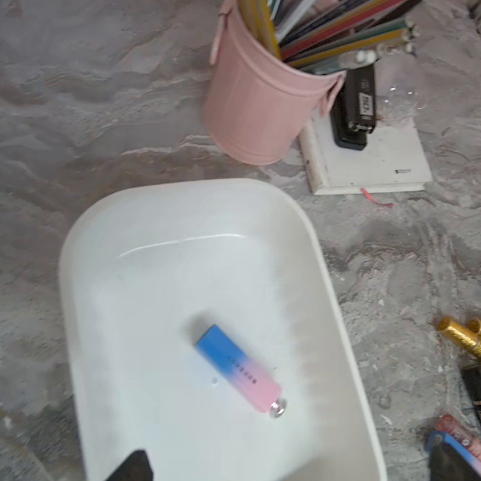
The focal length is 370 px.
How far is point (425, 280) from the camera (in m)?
0.389
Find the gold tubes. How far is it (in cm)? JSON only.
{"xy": [473, 338], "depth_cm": 36.9}
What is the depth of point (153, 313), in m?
0.271
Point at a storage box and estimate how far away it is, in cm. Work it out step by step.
Position in the image: (71, 314)
Edge pixels: (75, 407), (356, 363)
Apparent size = sqrt((356 - 75)^2 + (407 - 363)^2) = 284 px
Actual size ≈ 16.5 cm
Depth = focal length * actual size / apparent size = 370 * 16.5 / 284 = 21.5 cm
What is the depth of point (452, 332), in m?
0.366
